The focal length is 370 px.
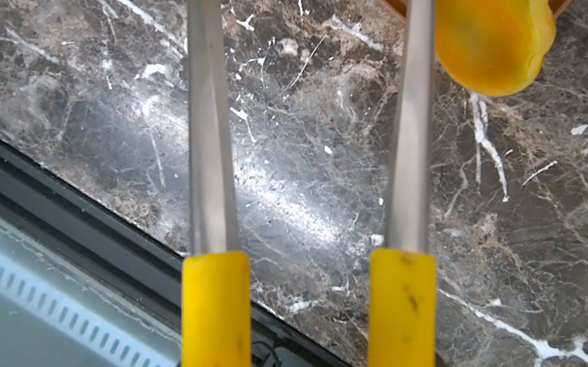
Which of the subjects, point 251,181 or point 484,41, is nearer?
point 484,41

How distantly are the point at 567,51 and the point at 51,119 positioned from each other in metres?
0.40

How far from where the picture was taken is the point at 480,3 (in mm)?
195

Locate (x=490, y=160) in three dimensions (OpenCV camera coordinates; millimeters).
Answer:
(148, -16, 272)

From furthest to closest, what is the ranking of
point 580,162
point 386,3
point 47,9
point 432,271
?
1. point 47,9
2. point 580,162
3. point 386,3
4. point 432,271

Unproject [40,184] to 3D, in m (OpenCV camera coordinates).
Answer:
(-0.222, 0.000, 0.338)

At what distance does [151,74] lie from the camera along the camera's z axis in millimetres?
292

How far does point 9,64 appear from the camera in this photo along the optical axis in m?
0.31

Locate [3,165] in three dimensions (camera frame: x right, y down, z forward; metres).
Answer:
(-0.253, -0.016, 0.335)

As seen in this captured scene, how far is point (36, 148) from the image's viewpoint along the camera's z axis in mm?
325

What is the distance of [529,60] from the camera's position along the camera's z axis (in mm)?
195

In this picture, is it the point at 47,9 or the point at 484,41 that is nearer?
the point at 484,41

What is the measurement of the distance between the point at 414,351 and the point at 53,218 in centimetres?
35.6

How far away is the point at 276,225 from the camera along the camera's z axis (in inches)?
12.25

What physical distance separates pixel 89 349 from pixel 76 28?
27.0cm

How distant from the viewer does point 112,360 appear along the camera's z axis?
0.37m

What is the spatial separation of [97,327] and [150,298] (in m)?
0.06

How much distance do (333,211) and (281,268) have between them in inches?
2.60

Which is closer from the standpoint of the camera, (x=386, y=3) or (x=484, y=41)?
(x=484, y=41)

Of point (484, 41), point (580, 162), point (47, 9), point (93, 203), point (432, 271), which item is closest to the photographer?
point (432, 271)

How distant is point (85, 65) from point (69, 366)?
26.9cm

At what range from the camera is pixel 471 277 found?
29.9 centimetres

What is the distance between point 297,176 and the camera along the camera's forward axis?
29.7 centimetres
